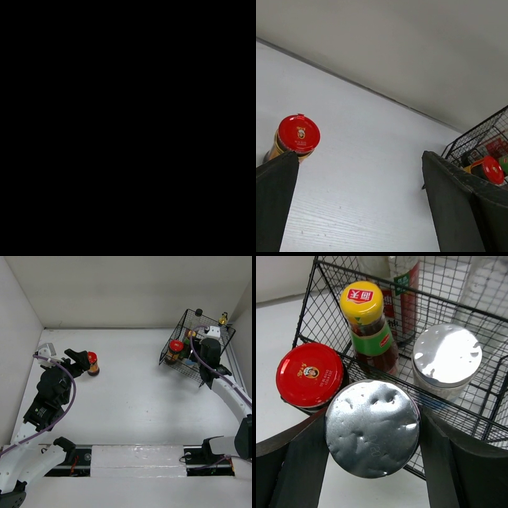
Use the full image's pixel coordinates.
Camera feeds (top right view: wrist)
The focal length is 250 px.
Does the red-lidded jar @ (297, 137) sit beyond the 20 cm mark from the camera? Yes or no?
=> Yes
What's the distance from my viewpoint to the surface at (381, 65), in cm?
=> Roughly 69.0 cm.
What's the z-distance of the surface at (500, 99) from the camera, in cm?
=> Around 80.7 cm.
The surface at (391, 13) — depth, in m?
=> I'd say 0.575 m.
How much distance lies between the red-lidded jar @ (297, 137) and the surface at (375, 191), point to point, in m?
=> It comes to 0.257 m.
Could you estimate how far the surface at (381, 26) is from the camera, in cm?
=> That's 60.1 cm.
